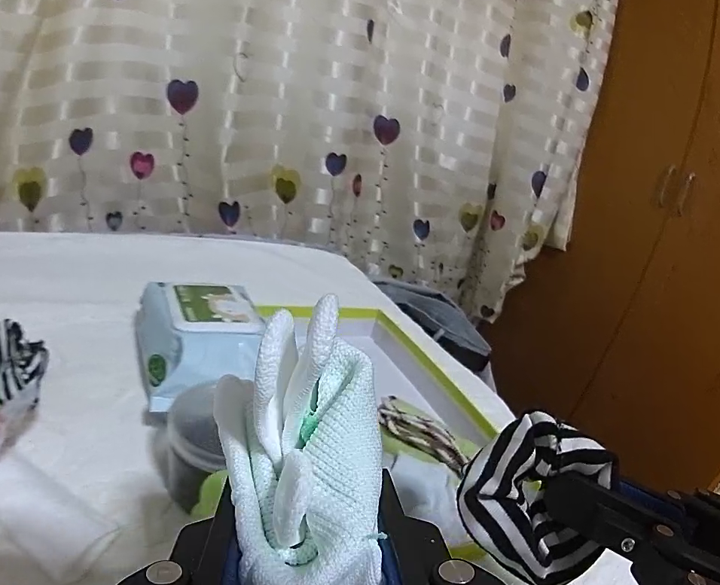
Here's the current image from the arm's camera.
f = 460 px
does pixel (415, 425) sit further than 0.2 metres away from the lens
(Y/N)
Y
Between pixel (533, 157) and pixel (529, 188), what's the distance?
0.08 metres
Could you estimate how far pixel (177, 418) is from the camera?
0.23 metres
Checking: how far is pixel (415, 425) from pixel (102, 138)?
0.66 metres
At what distance from the camera does pixel (533, 157) appear?
1.01 metres
